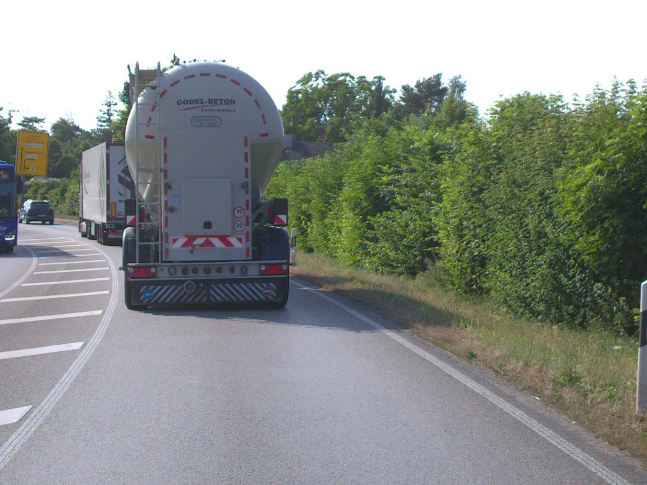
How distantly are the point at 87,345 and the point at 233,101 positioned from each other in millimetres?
6548

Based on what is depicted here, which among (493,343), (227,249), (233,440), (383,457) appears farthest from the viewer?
(227,249)

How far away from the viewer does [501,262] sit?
24958mm

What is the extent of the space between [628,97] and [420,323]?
4038mm

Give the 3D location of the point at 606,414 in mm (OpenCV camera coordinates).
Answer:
(2067, 1244, 10865)

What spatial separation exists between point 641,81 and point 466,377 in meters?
7.33

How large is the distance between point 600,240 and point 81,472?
10.8 m

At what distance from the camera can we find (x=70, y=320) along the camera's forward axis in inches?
809

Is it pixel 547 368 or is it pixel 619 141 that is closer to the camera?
pixel 547 368

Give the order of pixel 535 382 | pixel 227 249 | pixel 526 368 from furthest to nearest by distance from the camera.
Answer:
pixel 227 249 → pixel 526 368 → pixel 535 382

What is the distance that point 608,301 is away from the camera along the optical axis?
1904 cm

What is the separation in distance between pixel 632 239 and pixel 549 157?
11.2ft

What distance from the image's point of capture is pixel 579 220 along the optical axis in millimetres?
18795

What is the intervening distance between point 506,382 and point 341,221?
28.8m

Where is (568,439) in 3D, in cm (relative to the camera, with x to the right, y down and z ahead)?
(167, 134, 1018)

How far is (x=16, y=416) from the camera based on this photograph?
10.9 metres

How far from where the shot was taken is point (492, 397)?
12.4 metres

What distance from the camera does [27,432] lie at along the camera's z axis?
10177 millimetres

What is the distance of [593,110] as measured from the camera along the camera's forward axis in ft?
75.8

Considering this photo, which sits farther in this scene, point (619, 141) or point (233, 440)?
point (619, 141)

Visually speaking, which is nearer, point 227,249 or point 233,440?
point 233,440

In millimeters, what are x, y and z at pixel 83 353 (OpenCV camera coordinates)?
(-2547, 1177, 15763)

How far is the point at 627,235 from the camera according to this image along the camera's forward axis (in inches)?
695
